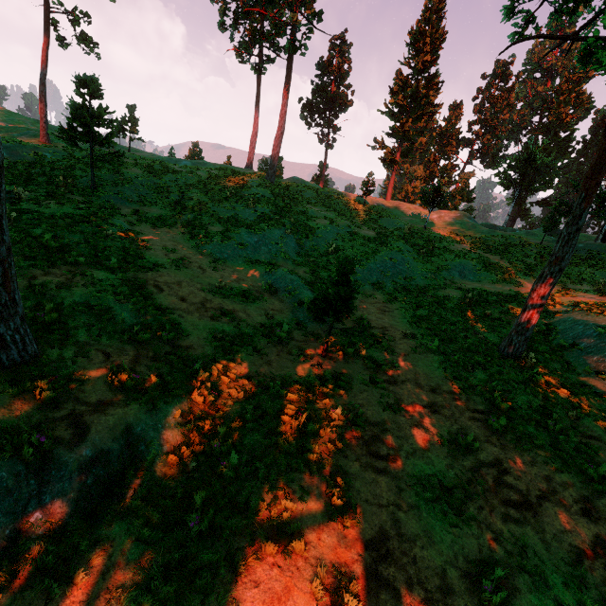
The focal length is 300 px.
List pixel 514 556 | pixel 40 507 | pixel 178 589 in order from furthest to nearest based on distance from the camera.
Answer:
pixel 514 556 > pixel 40 507 > pixel 178 589

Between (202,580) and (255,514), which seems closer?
(202,580)

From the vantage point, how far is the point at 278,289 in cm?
1452

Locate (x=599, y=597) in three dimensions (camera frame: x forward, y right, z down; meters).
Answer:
(5.39, 5.28, 5.25)

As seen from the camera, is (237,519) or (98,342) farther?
(98,342)

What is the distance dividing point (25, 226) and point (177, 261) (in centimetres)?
554

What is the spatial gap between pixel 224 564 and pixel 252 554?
44cm

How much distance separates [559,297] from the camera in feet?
56.6

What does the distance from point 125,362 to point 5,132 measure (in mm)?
40055

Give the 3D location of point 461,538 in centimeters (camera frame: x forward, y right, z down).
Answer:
(588, 308, 456)

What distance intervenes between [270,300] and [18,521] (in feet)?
33.0

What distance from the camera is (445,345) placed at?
41.4 ft

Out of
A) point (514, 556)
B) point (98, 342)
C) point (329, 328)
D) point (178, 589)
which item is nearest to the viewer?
point (178, 589)

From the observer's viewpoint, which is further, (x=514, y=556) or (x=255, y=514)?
(x=514, y=556)

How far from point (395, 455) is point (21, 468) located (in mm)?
7272

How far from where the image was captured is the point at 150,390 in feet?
23.0

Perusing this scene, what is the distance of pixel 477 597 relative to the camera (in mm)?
5039

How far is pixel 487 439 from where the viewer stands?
27.8 feet

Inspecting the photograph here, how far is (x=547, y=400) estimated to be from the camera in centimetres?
1012

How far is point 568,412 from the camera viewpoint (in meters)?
9.70

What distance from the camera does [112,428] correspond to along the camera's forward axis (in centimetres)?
583

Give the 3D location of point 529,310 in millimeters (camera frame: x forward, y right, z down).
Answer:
(11602, 8683, 272)

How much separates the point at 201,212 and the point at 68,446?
18.5m
